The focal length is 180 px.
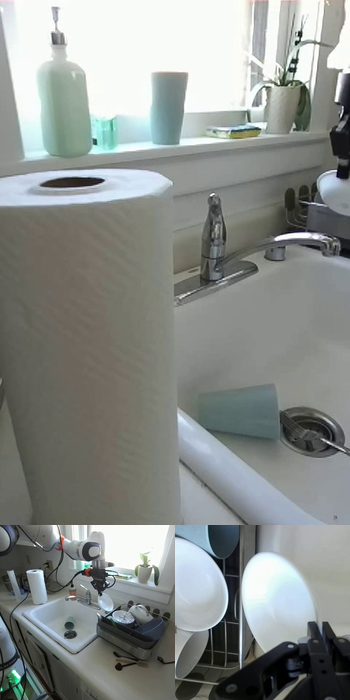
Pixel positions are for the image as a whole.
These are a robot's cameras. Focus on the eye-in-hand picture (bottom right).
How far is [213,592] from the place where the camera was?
24.4 centimetres

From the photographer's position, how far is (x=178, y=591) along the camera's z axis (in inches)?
11.12

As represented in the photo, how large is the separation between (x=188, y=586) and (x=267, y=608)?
0.130 meters

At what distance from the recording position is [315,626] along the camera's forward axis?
150mm

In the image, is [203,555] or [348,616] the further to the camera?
[348,616]

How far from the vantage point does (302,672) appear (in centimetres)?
12.2

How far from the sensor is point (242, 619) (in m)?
0.268

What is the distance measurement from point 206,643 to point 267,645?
18.3 centimetres

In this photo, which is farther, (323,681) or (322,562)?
(322,562)

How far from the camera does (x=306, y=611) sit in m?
0.175

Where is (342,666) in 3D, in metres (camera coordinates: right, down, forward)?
(0.050, 0.034, 0.106)

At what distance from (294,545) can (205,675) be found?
0.392 metres

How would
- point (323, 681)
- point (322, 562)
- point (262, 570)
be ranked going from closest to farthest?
point (323, 681) < point (262, 570) < point (322, 562)

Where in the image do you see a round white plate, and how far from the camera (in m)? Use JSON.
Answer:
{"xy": [275, 600], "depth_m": 0.204}

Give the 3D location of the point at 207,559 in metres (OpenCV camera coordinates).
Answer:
(-0.061, -0.060, 0.212)

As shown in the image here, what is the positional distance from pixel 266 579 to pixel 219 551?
8.9 centimetres

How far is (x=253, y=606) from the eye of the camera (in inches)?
8.72

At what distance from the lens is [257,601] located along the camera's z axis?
21.7 cm
